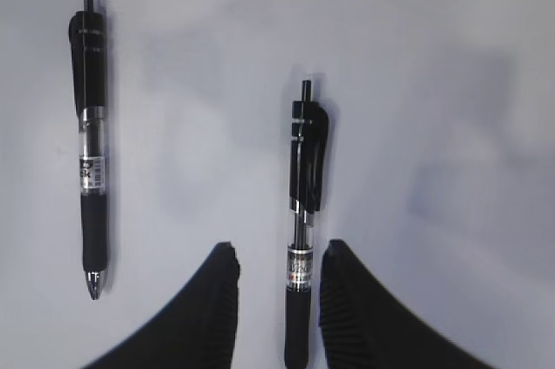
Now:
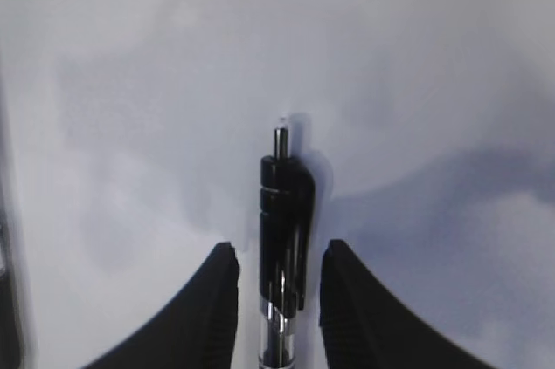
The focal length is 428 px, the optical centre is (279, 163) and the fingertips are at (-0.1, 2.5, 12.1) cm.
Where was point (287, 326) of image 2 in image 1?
[309, 219]
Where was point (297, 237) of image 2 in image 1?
[316, 154]
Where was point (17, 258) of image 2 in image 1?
[114, 183]
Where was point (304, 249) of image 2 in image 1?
[321, 165]
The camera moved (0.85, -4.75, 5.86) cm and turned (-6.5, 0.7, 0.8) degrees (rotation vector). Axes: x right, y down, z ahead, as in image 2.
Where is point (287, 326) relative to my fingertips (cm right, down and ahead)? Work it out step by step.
Same point in image 1: (309, 219)
Lens distortion: small
With the camera's turn undone = (309, 219) rotated by (6.5, -0.7, -0.8) degrees = (304, 170)
Disparity in y = 170 - 326 = -156 px
Pixels from centre = 170 - 163 = 7 px
Depth = (focal length * move down - pixels from centre * move ahead) / disparity = (428 * (-4.75) - 7 * 5.86) / (-156) = (-2033 - 41.02) / (-156) = -2074.02 / (-156) = 13.3 cm
Right of the camera = (x - centre x) * depth / focal length = (287 - 279) * 13.3 / 428 = 0.2 cm
Down from the camera = (y - centre y) * depth / focal length = (326 - 163) * 13.3 / 428 = 5.1 cm
Offset = (right, down, depth) - fingertips = (0.2, 5.1, 13.3) - (-0.1, 2.5, 12.1) = (0.3, 2.6, 1.2) cm
Would the fingertips close on that exact spot? no
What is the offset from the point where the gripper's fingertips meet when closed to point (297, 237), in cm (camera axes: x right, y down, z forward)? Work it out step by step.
Same point in image 1: (316, 154)
Lens distortion: small
With the camera's turn undone = (316, 154) rotated by (6.5, -0.7, -0.8) degrees = (311, 105)
Disparity in y = 105 - 237 = -132 px
Pixels from centre = 105 - 163 = -58 px
Depth = (focal length * move down - pixels from centre * move ahead) / disparity = (428 * (-4.75) - (-58) * 5.86) / (-132) = (-2033 - (-339.88)) / (-132) = -1693.12 / (-132) = 12.8 cm
Right of the camera = (x - centre x) * depth / focal length = (297 - 279) * 12.8 / 428 = 0.5 cm
Down from the camera = (y - centre y) * depth / focal length = (237 - 163) * 12.8 / 428 = 2.2 cm
Offset = (right, down, depth) - fingertips = (0.5, 2.2, 12.8) - (-0.1, 2.5, 12.1) = (0.6, -0.3, 0.7) cm
Would the fingertips close on that exact spot? maybe
